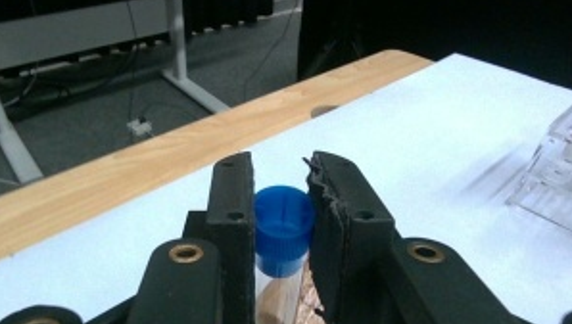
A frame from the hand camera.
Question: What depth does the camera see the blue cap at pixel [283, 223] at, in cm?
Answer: 8.9 cm

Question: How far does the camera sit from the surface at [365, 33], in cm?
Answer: 148.8 cm

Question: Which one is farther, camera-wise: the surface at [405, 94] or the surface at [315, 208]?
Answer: the surface at [405, 94]

